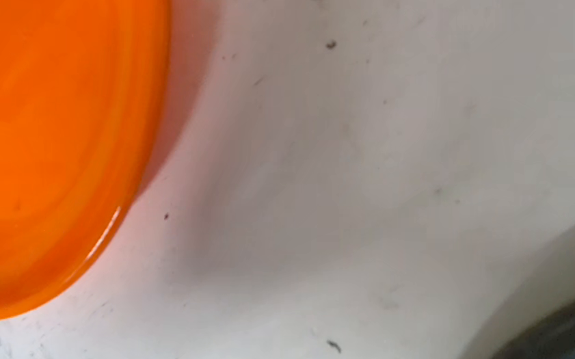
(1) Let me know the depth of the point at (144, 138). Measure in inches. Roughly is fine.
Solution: about 4 inches
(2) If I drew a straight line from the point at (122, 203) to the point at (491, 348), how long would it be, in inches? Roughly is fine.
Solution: about 3 inches
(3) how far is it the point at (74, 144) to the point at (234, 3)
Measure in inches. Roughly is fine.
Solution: about 2 inches
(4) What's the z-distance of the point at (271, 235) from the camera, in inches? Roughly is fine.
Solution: about 4 inches
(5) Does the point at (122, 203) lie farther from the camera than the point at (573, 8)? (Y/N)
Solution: Y
